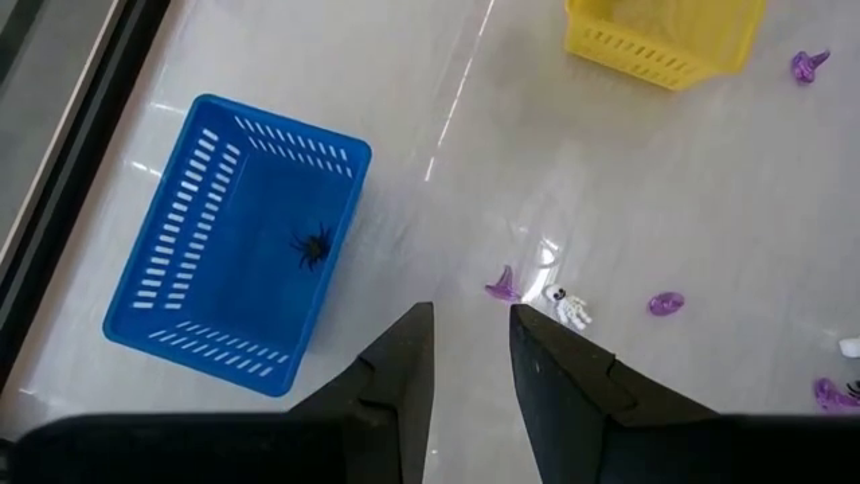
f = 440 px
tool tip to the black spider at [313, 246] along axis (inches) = 7.3
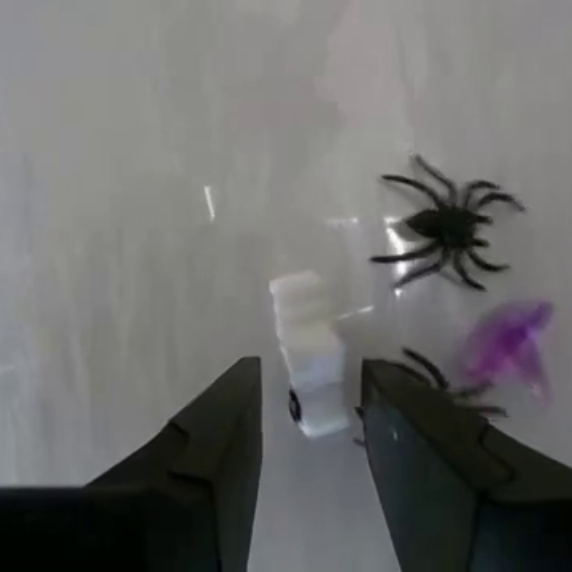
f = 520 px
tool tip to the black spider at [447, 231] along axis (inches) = 0.7
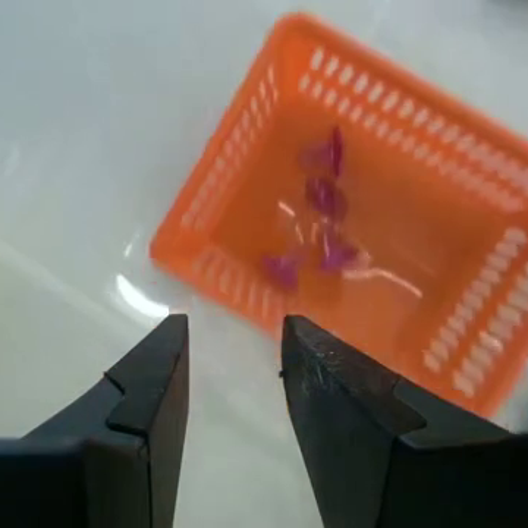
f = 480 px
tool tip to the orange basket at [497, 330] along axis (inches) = 3.3
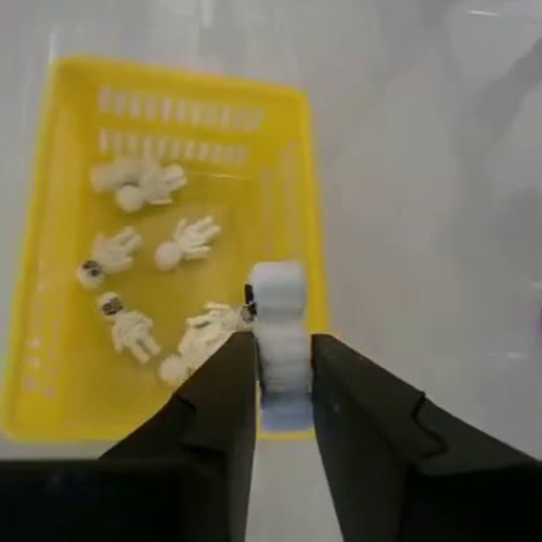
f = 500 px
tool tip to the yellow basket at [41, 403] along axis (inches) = 2.0
